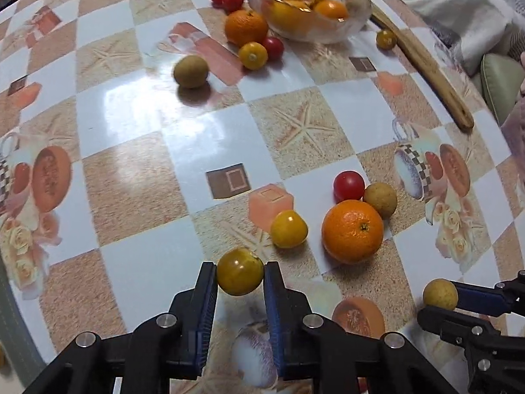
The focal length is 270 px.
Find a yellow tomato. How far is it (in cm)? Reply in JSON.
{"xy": [239, 271], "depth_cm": 11.0}
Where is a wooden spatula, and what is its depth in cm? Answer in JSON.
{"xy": [424, 70], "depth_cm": 21.3}
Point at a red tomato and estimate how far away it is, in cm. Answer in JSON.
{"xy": [349, 185], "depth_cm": 16.1}
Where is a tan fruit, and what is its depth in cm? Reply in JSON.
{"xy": [380, 198], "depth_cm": 15.3}
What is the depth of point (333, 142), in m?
0.19
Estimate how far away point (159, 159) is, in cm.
17.3
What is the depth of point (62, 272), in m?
0.15
